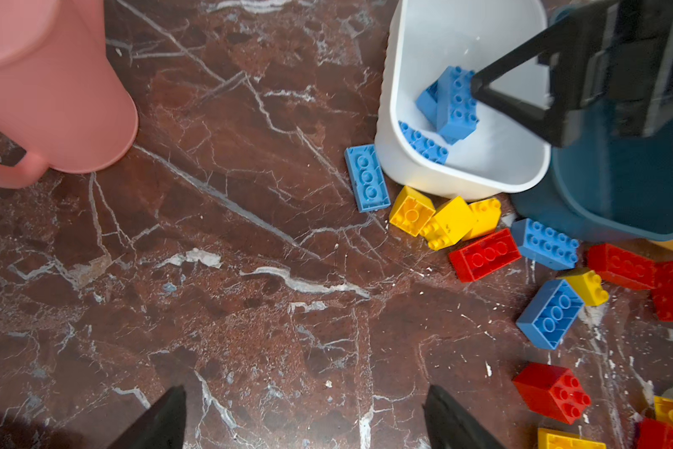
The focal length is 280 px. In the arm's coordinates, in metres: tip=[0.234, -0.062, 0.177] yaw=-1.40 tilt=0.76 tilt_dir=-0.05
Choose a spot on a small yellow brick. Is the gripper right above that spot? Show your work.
Small yellow brick: pixel (484, 209)
Where the gripper would land: (266, 353)
Error right in the image: about 0.212 m
Error up in the image: about 0.128 m
Image right, in the arm's axes = (cos(yaw), sin(yaw)) = (cos(-1.40), sin(-1.40)) = (0.170, -0.985)
Image up, in the arm's axes = (-sin(yaw), cos(yaw)) = (0.985, 0.170)
Move = error right * image right + error up * image up = 0.212 * (0.170, -0.985) + 0.128 * (0.985, 0.170) = (0.162, -0.187) m
New position = tip + move = (0.234, -0.062) + (0.162, -0.187) = (0.396, -0.249) m
Length of the move = sqrt(0.162^2 + (-0.187)^2) = 0.247 m
Lined up (within 0.02 m)? 0.247 >= 0.02, so no
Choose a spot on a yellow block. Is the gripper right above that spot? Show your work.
Yellow block: pixel (411, 212)
Where the gripper would land: (266, 353)
Error right in the image: about 0.138 m
Error up in the image: about 0.124 m
Image right, in the arm's axes = (cos(yaw), sin(yaw)) = (cos(-1.40), sin(-1.40)) = (0.170, -0.985)
Image up, in the arm's axes = (-sin(yaw), cos(yaw)) = (0.985, 0.170)
Move = error right * image right + error up * image up = 0.138 * (0.170, -0.985) + 0.124 * (0.985, 0.170) = (0.146, -0.115) m
New position = tip + move = (0.234, -0.062) + (0.146, -0.115) = (0.380, -0.177) m
Length of the move = sqrt(0.146^2 + (-0.115)^2) = 0.186 m
Lined up (within 0.02 m)? 0.186 >= 0.02, so no
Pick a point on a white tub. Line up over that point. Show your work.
White tub: pixel (456, 28)
Where the gripper would land: (266, 353)
Error right in the image: about 0.226 m
Error up in the image: about 0.365 m
Image right, in the arm's axes = (cos(yaw), sin(yaw)) = (cos(-1.40), sin(-1.40)) = (0.170, -0.985)
Image up, in the arm's axes = (-sin(yaw), cos(yaw)) = (0.985, 0.170)
Move = error right * image right + error up * image up = 0.226 * (0.170, -0.985) + 0.365 * (0.985, 0.170) = (0.398, -0.161) m
New position = tip + move = (0.234, -0.062) + (0.398, -0.161) = (0.632, -0.223) m
Length of the move = sqrt(0.398^2 + (-0.161)^2) = 0.429 m
Lined up before the move (within 0.02 m)? 0.429 >= 0.02, so no
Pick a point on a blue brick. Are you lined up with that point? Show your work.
Blue brick: pixel (546, 319)
Where the gripper would land: (266, 353)
Error right in the image: about 0.282 m
Error up in the image: about 0.028 m
Image right, in the arm's axes = (cos(yaw), sin(yaw)) = (cos(-1.40), sin(-1.40)) = (0.170, -0.985)
Image up, in the arm's axes = (-sin(yaw), cos(yaw)) = (0.985, 0.170)
Move = error right * image right + error up * image up = 0.282 * (0.170, -0.985) + 0.028 * (0.985, 0.170) = (0.076, -0.273) m
New position = tip + move = (0.234, -0.062) + (0.076, -0.273) = (0.310, -0.335) m
Length of the move = sqrt(0.076^2 + (-0.273)^2) = 0.283 m
Lined up (within 0.02 m)? 0.283 >= 0.02, so no
